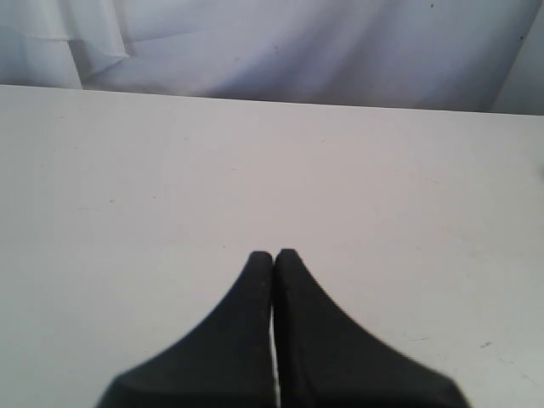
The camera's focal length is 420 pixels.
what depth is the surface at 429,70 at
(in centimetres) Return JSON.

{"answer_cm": 83.0}

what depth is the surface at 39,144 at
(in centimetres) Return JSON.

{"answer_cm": 53.2}

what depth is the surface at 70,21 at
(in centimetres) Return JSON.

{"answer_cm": 73.8}

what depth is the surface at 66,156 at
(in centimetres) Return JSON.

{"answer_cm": 51.1}

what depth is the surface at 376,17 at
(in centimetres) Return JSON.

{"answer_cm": 77.4}

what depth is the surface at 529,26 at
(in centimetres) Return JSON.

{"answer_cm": 78.3}

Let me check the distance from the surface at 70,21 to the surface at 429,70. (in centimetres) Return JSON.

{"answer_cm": 67.1}

